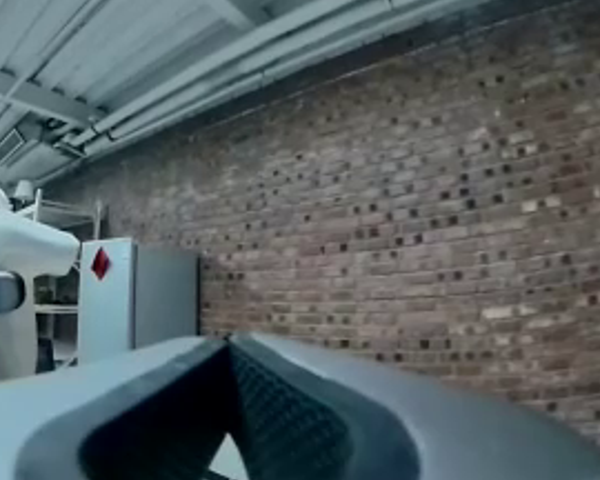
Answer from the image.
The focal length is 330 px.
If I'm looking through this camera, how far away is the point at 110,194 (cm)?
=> Looks like 273.4 cm.
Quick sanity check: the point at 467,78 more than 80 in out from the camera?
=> no
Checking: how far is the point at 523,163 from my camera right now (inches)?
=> About 53.3 in from the camera.
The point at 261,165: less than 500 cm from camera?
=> yes
